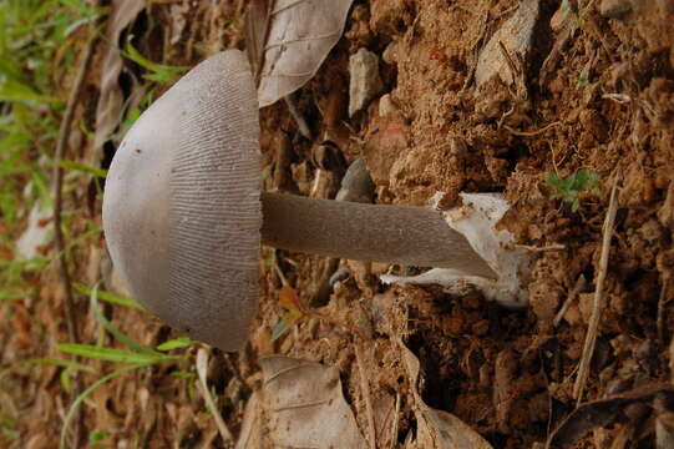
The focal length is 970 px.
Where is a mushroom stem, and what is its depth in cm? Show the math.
Location: (366, 233)
Opposite edges: (264, 216), (488, 266)
Apparent size = √((488 − 264)² + (266 − 216)²) = 230 px
Real size ≈ 5.7 cm
Depth = focal length × real size ÷ apparent size = 970 × 5.7 ÷ 230 = 24.0 cm
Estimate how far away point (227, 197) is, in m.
0.213
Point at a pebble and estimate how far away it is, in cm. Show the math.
Location: (363, 80)
Opposite edges: (351, 116), (366, 49)
Apparent size = √((366 − 351)² + (116 − 49)²) = 69 px
Real size ≈ 2.0 cm
Depth = focal length × real size ÷ apparent size = 970 × 2.0 ÷ 69 = 28.1 cm
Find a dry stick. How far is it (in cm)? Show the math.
Location: (598, 301)
Opposite edges: (578, 403), (618, 173)
Apparent size = √((618 − 578)² + (403 − 173)²) = 233 px
Real size ≈ 5.3 cm
Depth = focal length × real size ÷ apparent size = 970 × 5.3 ÷ 233 = 22.1 cm
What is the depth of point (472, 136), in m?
0.250
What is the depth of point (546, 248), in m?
0.230
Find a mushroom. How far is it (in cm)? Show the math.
Location: (227, 211)
Opposite edges: (107, 177), (492, 275)
Apparent size = √((492 − 107)² + (275 − 177)²) = 397 px
Real size ≈ 9.1 cm
Depth = focal length × real size ÷ apparent size = 970 × 9.1 ÷ 397 = 22.2 cm
